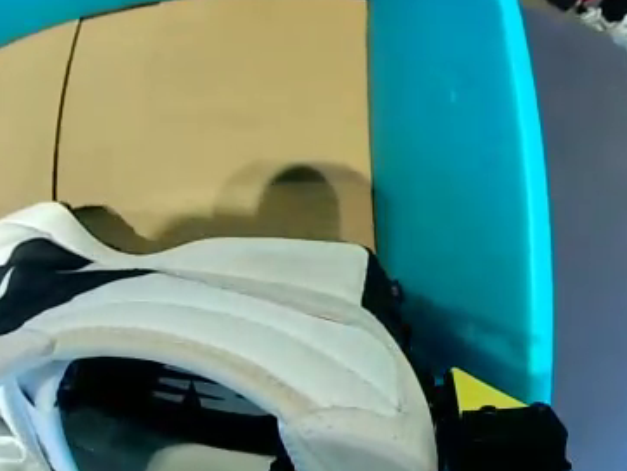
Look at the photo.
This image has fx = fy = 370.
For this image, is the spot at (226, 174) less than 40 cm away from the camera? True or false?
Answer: true
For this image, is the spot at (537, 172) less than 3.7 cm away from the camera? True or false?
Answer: false
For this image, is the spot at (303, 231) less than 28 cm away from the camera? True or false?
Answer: true
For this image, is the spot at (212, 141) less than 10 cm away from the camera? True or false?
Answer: false
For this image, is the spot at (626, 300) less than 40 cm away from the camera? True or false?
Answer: true
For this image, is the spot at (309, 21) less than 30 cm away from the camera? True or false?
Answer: true
